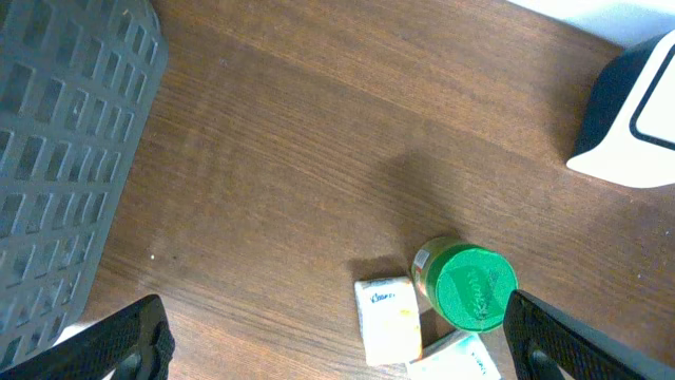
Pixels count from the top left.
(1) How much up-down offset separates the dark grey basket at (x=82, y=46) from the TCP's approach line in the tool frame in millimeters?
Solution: up: 59mm
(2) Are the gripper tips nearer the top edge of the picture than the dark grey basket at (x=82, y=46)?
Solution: no
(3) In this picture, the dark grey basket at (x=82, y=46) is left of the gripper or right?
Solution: left
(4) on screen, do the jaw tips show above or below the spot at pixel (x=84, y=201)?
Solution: below
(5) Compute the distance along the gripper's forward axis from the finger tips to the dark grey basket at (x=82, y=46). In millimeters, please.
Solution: about 164mm
